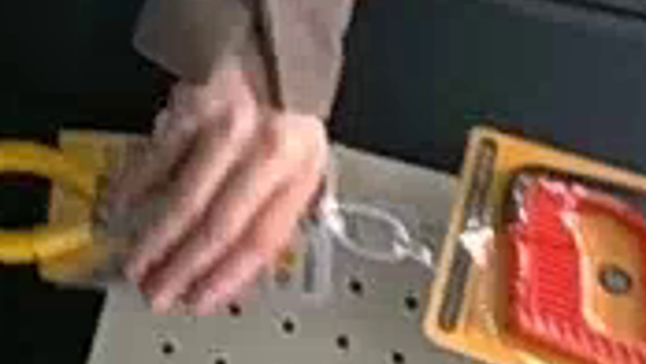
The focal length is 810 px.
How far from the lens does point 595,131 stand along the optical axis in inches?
18.09

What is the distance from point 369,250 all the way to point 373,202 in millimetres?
26

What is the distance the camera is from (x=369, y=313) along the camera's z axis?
43.3 centimetres

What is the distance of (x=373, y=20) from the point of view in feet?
1.522

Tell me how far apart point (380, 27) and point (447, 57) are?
1.62 inches

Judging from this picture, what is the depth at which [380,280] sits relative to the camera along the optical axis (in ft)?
1.422

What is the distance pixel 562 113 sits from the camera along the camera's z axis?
1.512 feet

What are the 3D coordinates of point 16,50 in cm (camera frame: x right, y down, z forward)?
(-18.5, -7.9, 46.4)

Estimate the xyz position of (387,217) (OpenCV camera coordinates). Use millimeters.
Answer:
(31, 17, 420)

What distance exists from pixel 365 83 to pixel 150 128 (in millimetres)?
128

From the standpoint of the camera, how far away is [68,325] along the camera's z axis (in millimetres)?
457

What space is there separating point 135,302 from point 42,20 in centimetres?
17.8

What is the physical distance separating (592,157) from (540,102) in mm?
40

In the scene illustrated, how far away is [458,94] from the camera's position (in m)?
0.462

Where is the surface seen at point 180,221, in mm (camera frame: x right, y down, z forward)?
(-59, 16, 330)

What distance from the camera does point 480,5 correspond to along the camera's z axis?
46.4 cm

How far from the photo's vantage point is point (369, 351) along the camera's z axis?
43.2 centimetres
